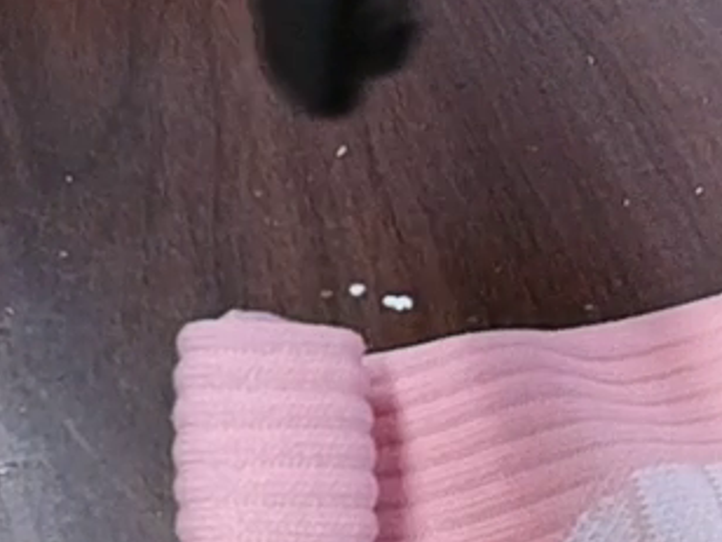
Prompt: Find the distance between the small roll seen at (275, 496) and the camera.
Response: 9.2 centimetres.

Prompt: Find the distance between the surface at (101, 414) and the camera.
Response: 11.9 centimetres.

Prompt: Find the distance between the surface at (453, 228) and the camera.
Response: 14.1 centimetres.

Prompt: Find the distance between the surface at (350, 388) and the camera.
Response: 10.1 centimetres.

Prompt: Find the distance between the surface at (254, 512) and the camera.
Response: 9.1 centimetres.

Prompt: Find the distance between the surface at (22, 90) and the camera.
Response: 14.8 centimetres.

